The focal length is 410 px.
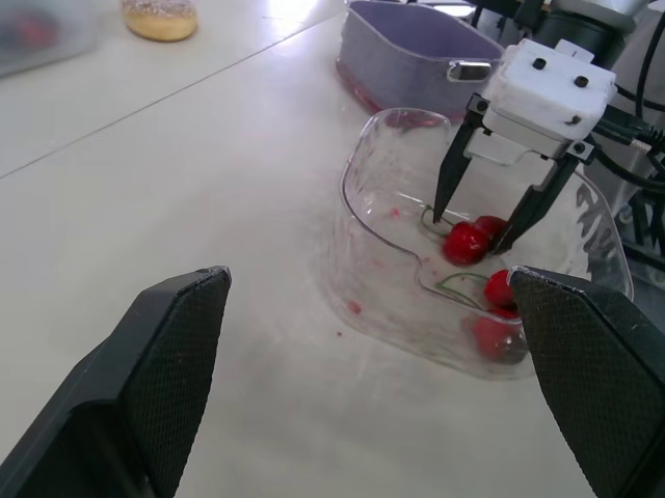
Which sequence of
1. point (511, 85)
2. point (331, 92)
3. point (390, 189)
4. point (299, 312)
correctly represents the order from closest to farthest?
point (511, 85) → point (299, 312) → point (390, 189) → point (331, 92)

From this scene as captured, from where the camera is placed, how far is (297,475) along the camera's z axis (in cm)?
17.2

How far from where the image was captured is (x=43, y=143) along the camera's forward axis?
28.6cm

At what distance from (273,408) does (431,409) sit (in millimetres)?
81

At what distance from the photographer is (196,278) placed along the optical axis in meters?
0.085

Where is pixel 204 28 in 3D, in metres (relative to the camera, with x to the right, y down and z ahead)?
(-0.156, -0.265, 0.487)

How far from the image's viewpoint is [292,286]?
245mm

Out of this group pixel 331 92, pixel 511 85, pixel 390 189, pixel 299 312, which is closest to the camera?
pixel 511 85

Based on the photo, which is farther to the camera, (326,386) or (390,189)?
(390,189)

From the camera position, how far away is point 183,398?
71 millimetres

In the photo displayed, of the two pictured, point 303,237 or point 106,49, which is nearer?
point 303,237

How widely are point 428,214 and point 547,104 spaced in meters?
0.153

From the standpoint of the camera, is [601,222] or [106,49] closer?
[601,222]

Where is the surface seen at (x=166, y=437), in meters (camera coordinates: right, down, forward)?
(-0.027, 0.031, 0.065)

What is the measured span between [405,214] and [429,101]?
159 mm

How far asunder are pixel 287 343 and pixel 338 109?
0.279m

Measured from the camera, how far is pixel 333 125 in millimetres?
392

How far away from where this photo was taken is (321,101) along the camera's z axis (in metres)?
0.422

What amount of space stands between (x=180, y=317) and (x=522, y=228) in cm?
24.0

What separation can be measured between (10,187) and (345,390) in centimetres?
24.0

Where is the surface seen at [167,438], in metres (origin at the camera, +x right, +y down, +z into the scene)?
(-0.027, 0.031, 0.066)

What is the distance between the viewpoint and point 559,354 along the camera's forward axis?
0.265ft

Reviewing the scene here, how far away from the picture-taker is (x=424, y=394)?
0.215 meters
